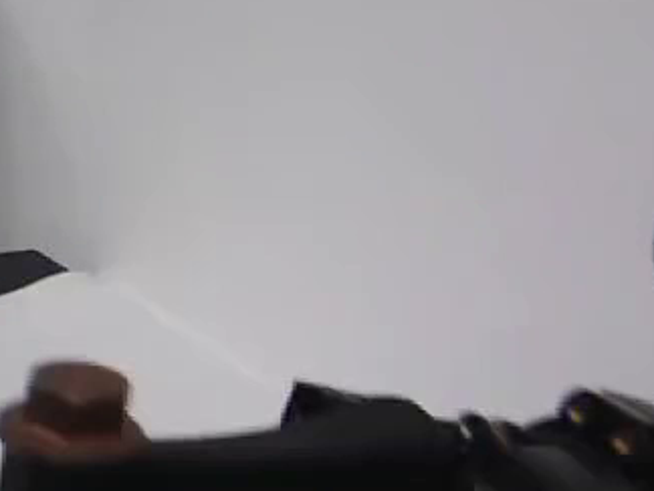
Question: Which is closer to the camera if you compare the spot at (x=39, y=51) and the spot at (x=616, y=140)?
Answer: The spot at (x=616, y=140).

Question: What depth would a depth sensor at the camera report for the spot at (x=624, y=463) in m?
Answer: 0.171 m.

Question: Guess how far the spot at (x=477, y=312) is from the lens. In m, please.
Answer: 0.759 m.

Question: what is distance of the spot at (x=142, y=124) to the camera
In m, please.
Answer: 0.866 m.

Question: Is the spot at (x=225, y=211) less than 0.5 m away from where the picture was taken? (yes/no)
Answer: No.

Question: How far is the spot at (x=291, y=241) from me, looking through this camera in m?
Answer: 0.818 m.

